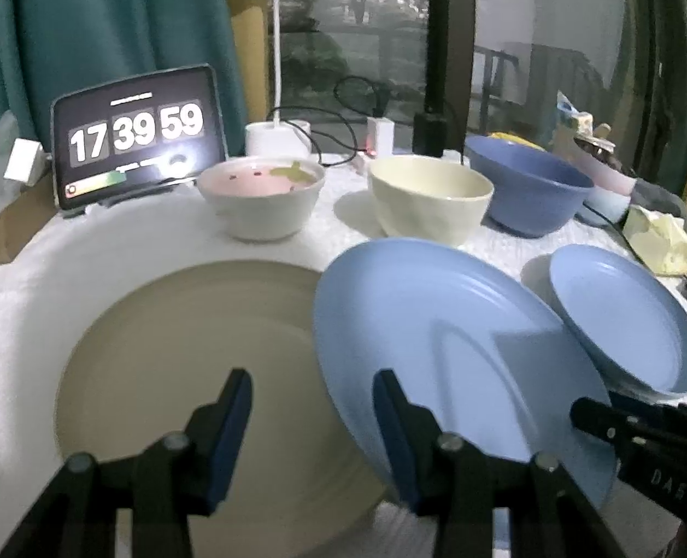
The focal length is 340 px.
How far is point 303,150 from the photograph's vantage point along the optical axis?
440mm

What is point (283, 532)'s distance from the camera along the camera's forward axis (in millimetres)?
104

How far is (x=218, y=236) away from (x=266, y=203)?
0.079 metres

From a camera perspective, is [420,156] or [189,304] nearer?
[189,304]

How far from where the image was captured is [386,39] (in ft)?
1.725

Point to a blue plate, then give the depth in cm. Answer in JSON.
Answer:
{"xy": [448, 347], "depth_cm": 17.6}

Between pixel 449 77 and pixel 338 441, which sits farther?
pixel 449 77

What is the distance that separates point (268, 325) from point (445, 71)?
1.912 ft

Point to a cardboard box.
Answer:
(0, 227)

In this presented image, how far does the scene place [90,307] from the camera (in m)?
0.209

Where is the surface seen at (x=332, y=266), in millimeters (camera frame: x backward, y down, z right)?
(-163, -6, -6)

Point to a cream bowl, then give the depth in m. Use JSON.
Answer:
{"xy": [432, 199], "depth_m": 0.246}

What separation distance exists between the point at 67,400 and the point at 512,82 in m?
0.860

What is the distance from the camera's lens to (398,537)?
0.113 metres

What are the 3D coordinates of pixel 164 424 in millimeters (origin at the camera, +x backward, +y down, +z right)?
(-143, 75, -91)

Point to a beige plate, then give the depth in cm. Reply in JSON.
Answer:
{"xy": [166, 361], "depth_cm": 17.5}

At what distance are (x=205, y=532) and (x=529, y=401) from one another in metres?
0.177

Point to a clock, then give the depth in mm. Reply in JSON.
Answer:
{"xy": [137, 134], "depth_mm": 353}

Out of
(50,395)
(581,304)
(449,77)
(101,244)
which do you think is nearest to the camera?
(50,395)

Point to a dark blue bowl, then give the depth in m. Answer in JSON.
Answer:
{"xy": [525, 188], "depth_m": 0.284}

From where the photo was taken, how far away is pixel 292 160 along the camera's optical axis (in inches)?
13.23

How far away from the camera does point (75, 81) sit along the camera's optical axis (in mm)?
318

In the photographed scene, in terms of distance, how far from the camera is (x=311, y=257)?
28.3 centimetres
